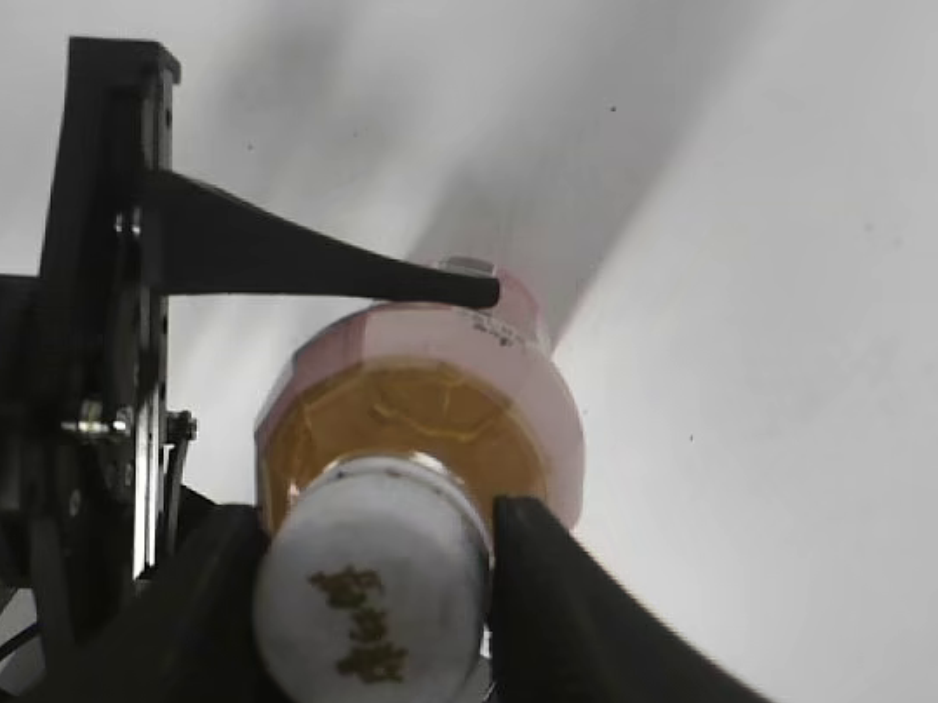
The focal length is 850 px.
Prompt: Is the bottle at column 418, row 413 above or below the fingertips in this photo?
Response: Above

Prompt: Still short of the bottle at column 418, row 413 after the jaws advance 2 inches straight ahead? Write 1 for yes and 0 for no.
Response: 0

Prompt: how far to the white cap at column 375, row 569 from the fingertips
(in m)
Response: Around 0.023 meters

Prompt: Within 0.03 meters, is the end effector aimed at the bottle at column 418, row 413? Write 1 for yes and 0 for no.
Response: 1

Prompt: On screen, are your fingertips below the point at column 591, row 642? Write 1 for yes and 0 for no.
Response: 0

